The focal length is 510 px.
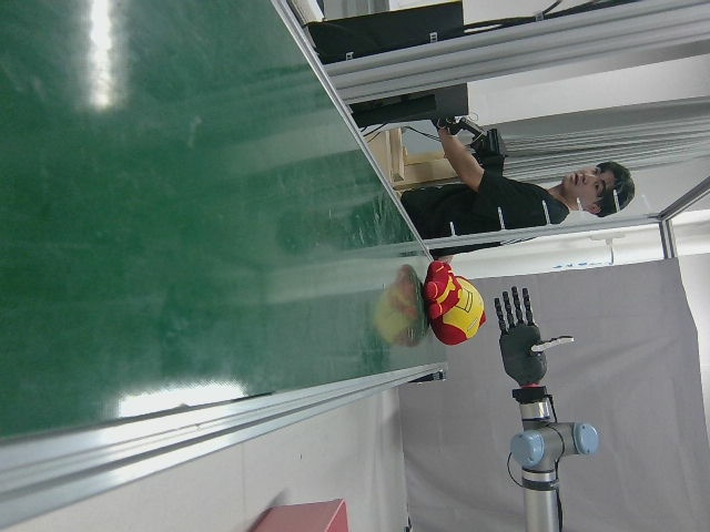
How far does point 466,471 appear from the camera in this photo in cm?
168.7

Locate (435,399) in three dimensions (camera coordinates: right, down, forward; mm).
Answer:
(269, 458, 1750)

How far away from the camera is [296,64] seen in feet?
1.21

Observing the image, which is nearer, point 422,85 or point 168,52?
point 168,52

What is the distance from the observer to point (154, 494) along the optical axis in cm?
48.1

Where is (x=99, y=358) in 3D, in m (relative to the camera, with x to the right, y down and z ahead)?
(-0.075, 0.027, 0.150)

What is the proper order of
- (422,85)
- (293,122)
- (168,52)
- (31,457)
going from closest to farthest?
(31,457) → (168,52) → (293,122) → (422,85)

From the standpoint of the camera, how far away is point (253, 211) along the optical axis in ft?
0.87

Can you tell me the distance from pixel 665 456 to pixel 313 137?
64.60 inches

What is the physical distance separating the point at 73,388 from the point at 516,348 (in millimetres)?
1350

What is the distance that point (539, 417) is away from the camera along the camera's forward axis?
1.30m

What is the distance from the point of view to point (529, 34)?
2.127ft

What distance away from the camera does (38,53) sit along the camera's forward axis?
14.0 centimetres

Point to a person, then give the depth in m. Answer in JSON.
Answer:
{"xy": [498, 200], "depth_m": 1.925}

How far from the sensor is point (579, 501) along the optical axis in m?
1.58

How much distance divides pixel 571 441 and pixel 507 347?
278mm

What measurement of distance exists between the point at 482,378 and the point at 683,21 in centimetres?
128.5

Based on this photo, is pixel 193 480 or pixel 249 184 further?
pixel 193 480

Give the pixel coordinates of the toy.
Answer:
(453, 311)
